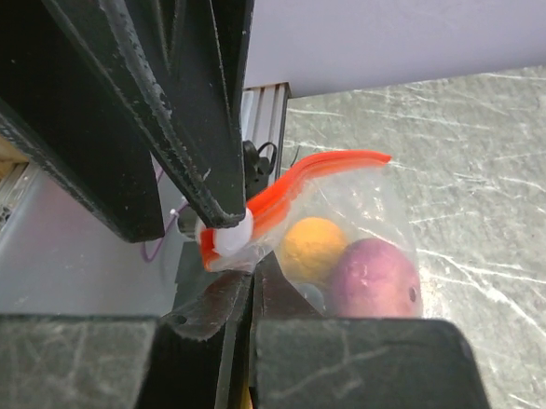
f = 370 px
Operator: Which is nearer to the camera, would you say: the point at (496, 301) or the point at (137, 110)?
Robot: the point at (137, 110)
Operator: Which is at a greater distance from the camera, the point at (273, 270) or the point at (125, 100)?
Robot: the point at (273, 270)
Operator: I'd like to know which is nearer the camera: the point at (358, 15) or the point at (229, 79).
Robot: the point at (229, 79)
